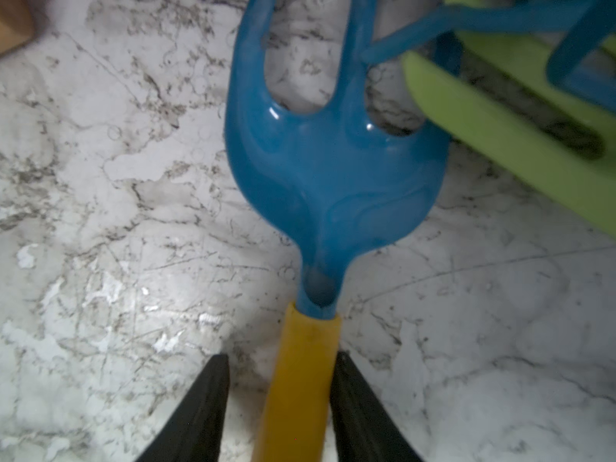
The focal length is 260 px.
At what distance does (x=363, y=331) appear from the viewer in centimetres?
10.3

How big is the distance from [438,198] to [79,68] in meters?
0.138

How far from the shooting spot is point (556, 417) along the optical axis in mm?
114

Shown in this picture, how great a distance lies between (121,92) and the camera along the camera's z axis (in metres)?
0.085

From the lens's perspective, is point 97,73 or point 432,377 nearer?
point 97,73

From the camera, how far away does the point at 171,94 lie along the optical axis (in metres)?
0.087

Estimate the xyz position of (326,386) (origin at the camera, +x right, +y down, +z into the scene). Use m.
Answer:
(0.005, 0.045, 0.083)

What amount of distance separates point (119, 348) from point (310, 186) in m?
0.094

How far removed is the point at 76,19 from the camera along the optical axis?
0.267 feet

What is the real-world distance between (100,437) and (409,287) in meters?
0.134

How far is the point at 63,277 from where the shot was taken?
0.292 ft

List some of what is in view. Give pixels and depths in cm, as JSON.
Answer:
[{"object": "marble-pattern bench", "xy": [79, 239], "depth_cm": 8.8}]

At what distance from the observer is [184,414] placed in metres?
0.065

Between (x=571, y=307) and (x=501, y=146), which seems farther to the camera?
(x=571, y=307)

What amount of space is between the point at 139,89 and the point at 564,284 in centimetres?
17.0

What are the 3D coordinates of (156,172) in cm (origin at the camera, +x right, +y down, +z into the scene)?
(-5.6, -2.0, 8.9)

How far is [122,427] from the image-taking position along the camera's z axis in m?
0.097
